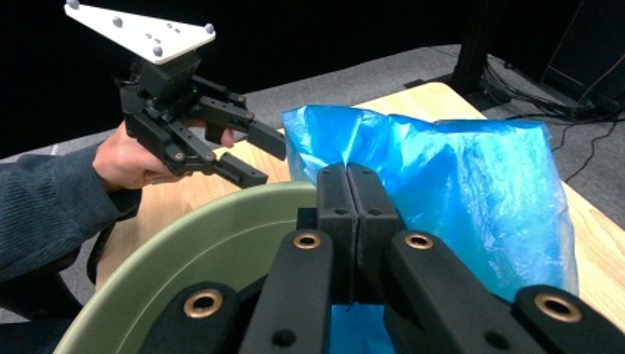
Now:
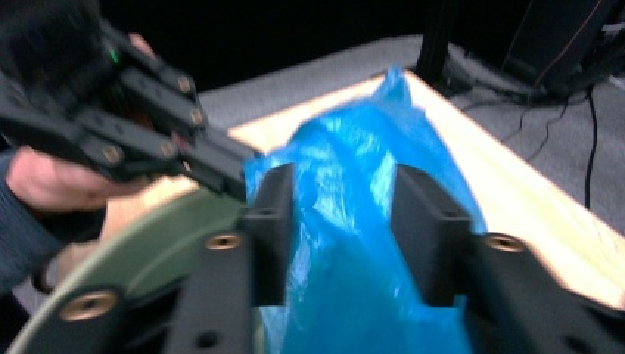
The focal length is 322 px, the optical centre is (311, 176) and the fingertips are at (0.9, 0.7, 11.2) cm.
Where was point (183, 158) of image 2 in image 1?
[217, 163]
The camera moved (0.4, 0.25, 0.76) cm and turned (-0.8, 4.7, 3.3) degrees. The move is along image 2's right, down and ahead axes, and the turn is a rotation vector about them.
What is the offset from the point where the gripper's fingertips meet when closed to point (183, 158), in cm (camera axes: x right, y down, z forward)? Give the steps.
Match in image 1: (217, 163)
Lens distortion: small
Corrected for the turn = (217, 163) rotated by (0.8, -4.7, -3.3) degrees = (187, 164)
Disparity in y = 164 − 158 = 6 px, too small to triangulate
Estimated depth ≈ 14.6 cm
Right of the camera = (x − centre x) × depth / focal length = (183 − 311) × 14.6 / 322 = -5.8 cm
Down from the camera = (y − centre y) × depth / focal length = (158 − 176) × 14.6 / 322 = -0.8 cm
From the fingertips = (right, down, depth) − fingertips = (-5.8, -0.8, 14.6) − (0.9, 0.7, 11.2) = (-6.7, -1.5, 3.4) cm
Between the fingers? no
